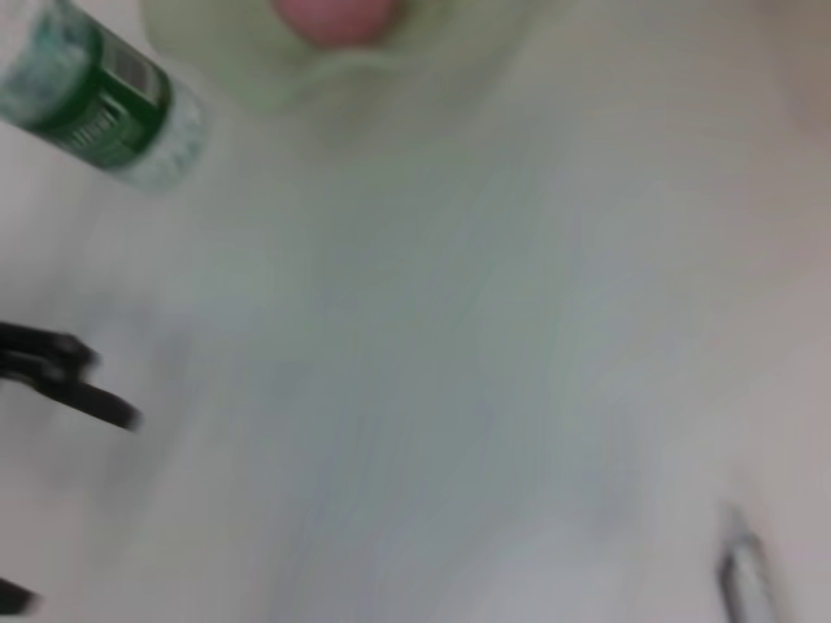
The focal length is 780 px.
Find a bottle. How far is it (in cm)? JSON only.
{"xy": [98, 97], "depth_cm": 34.2}
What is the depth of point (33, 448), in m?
0.399
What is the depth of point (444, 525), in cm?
30.6
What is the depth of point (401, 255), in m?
0.346
